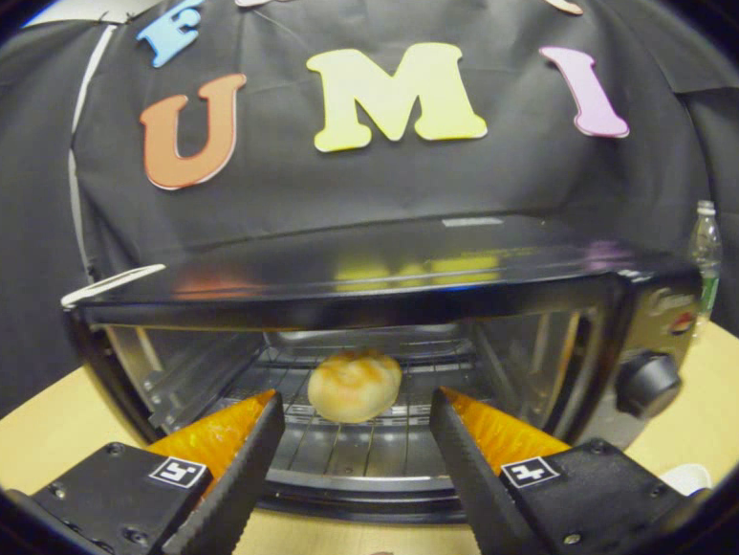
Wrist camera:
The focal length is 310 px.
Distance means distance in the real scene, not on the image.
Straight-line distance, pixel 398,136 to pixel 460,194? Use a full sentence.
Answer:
The distance from pixel 398,136 to pixel 460,194 is 7.0 inches.
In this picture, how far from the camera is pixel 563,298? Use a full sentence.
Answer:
The z-distance from the camera to pixel 563,298 is 3.5 inches.
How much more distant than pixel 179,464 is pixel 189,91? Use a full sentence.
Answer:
Pixel 189,91 is farther from the camera than pixel 179,464 by 17.8 inches.
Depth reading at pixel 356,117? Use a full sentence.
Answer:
The image puts pixel 356,117 at a depth of 21.2 inches.
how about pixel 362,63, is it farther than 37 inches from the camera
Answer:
no
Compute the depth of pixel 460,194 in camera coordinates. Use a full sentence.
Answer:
The camera sees pixel 460,194 at a depth of 21.3 inches.
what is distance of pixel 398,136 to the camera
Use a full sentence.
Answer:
From the look of it, pixel 398,136 is 21.1 inches from the camera.
